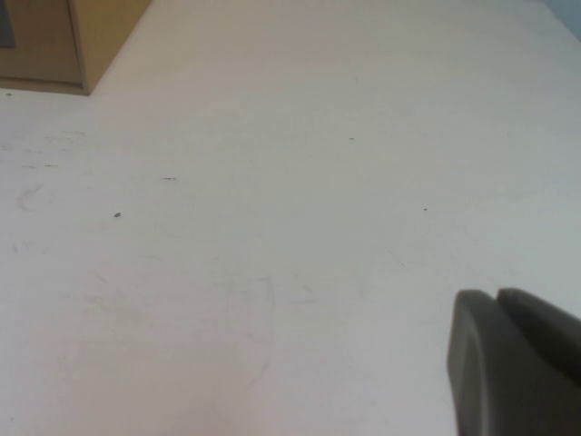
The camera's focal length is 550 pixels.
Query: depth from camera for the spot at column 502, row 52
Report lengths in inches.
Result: 22.3
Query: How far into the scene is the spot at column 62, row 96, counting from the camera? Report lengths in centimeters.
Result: 43.8
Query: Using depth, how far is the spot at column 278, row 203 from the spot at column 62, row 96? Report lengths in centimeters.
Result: 21.0
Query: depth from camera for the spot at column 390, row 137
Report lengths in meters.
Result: 0.426
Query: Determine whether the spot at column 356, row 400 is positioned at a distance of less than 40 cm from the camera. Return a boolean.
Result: true
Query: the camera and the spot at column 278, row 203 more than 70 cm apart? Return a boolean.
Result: false
